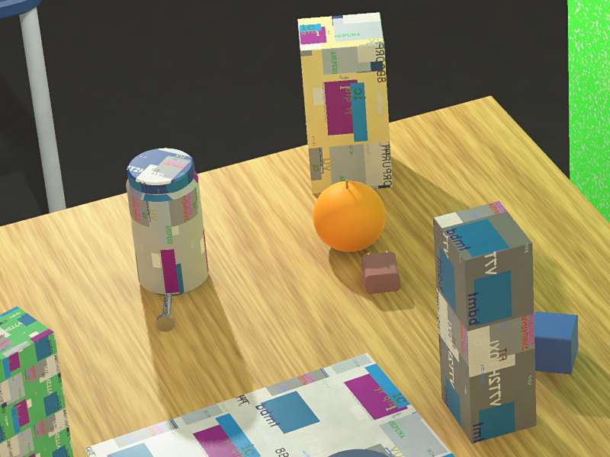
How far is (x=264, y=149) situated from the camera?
4.273 meters

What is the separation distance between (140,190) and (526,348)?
0.443 meters

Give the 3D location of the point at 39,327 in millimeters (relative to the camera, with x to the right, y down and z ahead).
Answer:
(-235, 88, 2199)

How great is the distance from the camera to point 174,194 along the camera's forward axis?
97.32 inches

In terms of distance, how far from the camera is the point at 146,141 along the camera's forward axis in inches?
170.19

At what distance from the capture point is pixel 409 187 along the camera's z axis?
267.8cm

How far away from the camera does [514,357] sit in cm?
227.1

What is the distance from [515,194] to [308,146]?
22.7 centimetres

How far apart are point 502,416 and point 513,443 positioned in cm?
2.8

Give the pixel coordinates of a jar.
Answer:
[167,222]

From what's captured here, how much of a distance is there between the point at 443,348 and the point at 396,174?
1.373ft

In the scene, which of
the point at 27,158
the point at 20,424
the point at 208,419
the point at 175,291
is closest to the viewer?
the point at 20,424

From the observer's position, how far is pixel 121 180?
4222 mm

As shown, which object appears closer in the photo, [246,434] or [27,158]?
[246,434]

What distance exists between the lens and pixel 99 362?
2.455 m

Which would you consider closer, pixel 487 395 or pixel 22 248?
pixel 487 395

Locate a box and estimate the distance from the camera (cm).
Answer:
(486,321), 223.7 cm

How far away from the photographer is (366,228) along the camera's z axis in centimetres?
254.6

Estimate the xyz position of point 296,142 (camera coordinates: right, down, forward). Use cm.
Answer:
(-1.5, -14.9, 428.7)
